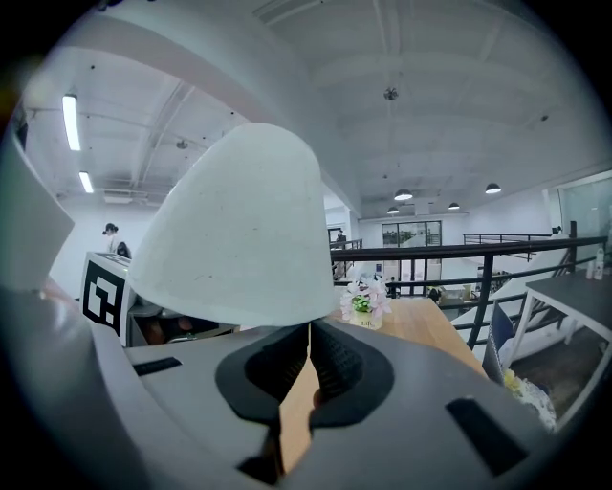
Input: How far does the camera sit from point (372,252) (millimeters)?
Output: 888 mm
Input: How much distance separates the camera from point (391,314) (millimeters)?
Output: 573 mm
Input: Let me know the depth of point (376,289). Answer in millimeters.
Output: 451 mm
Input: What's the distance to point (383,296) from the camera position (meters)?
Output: 0.433 m
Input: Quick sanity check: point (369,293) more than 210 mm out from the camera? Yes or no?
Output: yes
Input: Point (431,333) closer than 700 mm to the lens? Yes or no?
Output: yes
